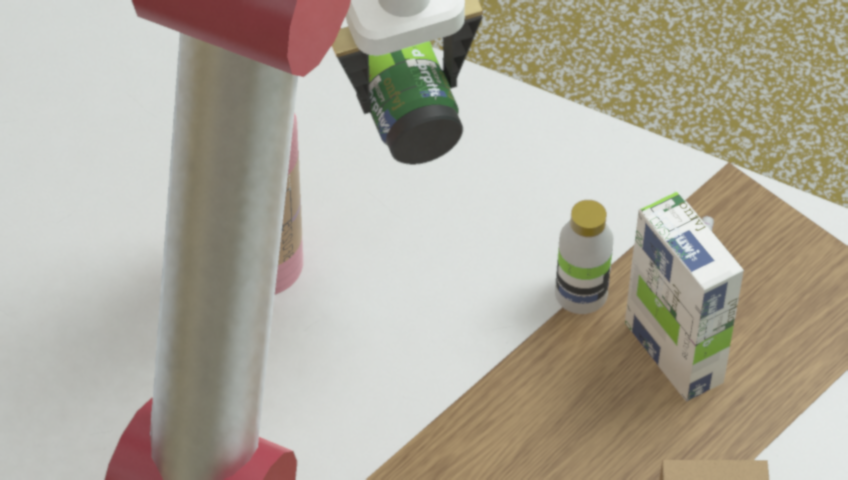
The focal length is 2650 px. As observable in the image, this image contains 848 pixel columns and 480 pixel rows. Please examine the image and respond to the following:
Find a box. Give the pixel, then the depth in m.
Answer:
(682,295), 2.123 m

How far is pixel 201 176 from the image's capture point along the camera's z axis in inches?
69.10

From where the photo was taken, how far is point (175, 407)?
6.207 feet

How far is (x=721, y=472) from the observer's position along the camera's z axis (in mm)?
2078

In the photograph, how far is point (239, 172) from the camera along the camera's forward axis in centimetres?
174.7

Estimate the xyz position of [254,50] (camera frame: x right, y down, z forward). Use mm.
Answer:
(-107, -119, 1665)

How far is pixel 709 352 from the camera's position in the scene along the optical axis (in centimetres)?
216.4

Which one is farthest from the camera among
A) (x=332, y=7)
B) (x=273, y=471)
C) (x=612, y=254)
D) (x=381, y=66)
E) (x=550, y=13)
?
(x=550, y=13)

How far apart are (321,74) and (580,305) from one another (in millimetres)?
352

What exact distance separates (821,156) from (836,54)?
18.7cm

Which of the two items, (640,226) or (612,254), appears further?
(612,254)

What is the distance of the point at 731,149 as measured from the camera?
3.581m

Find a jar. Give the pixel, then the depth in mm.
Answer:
(413, 105), 2081 mm

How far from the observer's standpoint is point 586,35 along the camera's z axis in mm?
3704

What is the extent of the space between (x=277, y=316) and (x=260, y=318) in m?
0.408

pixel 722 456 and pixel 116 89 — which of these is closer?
pixel 722 456

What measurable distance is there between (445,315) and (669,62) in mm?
1484

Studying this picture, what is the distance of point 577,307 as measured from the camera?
225.5 centimetres

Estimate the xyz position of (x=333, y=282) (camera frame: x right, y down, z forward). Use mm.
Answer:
(-78, 37, 2280)
